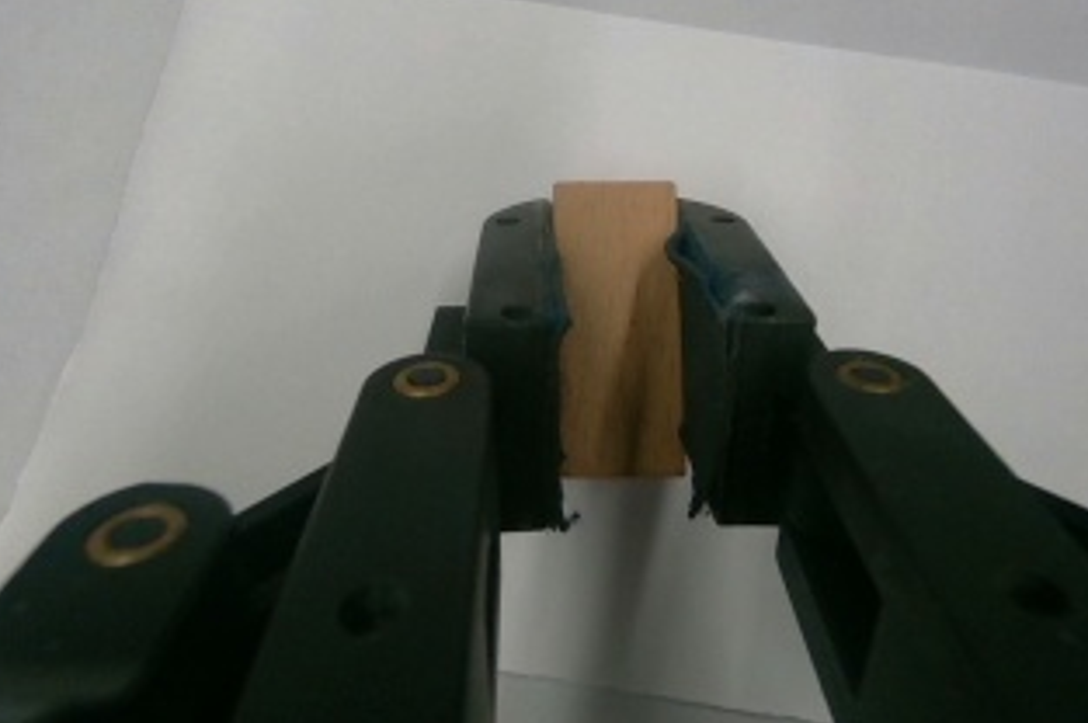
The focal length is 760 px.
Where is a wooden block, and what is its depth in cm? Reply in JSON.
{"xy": [613, 217], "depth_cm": 9.9}
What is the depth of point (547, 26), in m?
0.120
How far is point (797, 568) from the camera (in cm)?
7.9
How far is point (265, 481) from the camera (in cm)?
10.7
